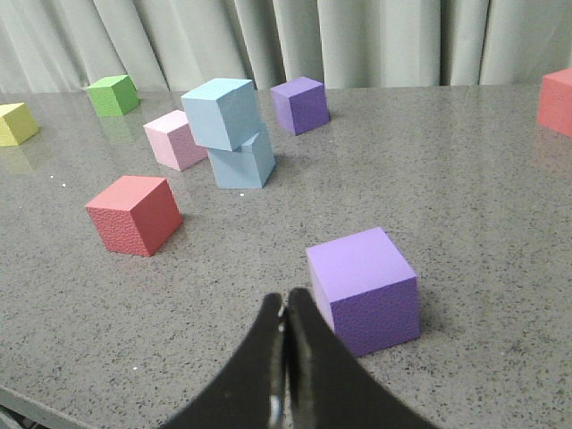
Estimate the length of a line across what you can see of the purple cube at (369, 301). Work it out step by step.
True span ≈ 8.5 cm
Opposite edges: (350, 235), (384, 348)
Span in pixels = √((384 - 350)² + (348 - 235)²) = 118 px
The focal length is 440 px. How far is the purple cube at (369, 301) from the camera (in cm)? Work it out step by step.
Distance from the camera = focal length · true span / span in pixels = 440 · 8.5 / 118 = 31.7 cm
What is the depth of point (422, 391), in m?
0.29
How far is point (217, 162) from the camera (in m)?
0.54
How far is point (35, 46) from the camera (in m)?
1.05
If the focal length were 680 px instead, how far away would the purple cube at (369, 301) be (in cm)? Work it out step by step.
Distance from the camera = focal length · true span / span in pixels = 680 · 8.5 / 118 = 49.0 cm
